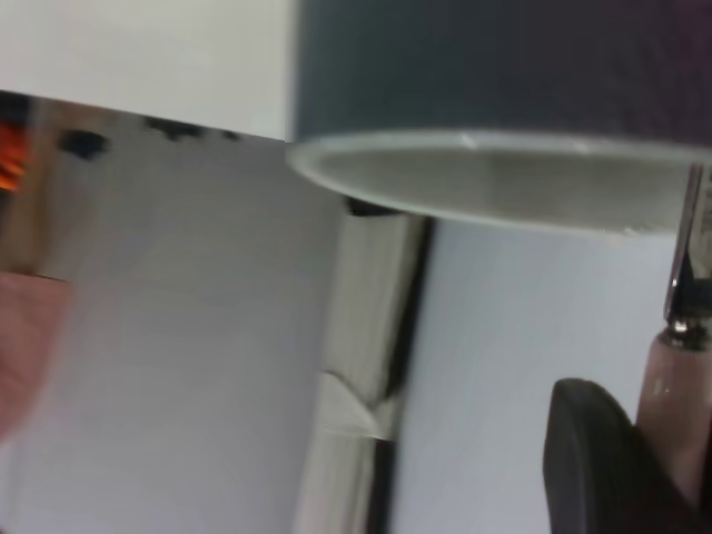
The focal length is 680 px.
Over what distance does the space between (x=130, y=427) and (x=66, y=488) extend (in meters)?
0.159

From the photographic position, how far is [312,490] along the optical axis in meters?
1.270

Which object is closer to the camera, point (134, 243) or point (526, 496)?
point (526, 496)

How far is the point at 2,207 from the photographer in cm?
132.0

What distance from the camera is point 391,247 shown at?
49.95 inches

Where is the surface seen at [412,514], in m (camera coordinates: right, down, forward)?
(0.076, 0.375, 1.070)

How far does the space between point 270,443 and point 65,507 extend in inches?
15.71

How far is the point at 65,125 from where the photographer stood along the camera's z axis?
1.353 metres

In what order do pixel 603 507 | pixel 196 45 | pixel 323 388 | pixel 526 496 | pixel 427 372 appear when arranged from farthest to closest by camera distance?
1. pixel 323 388
2. pixel 427 372
3. pixel 526 496
4. pixel 196 45
5. pixel 603 507

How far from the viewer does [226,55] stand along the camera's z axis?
0.390 meters

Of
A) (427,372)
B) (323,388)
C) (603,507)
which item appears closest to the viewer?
(603,507)

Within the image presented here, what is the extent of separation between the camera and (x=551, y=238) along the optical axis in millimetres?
777

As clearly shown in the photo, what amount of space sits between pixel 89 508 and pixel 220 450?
0.861 feet

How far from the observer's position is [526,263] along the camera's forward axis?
2.728 feet

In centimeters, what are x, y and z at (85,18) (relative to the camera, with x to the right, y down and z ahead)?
(-14.4, -13.3, 35.6)

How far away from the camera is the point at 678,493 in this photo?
9.1 cm

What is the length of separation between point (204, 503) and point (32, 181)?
71.2cm

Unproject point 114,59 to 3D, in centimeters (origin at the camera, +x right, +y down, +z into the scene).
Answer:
(-15.6, -13.5, 43.1)

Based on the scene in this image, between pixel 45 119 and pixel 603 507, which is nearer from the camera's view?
pixel 603 507

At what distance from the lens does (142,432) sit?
134.1cm

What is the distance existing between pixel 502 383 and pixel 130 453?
0.823m

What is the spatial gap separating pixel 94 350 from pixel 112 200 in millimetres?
299

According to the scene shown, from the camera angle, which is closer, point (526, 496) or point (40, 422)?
point (526, 496)
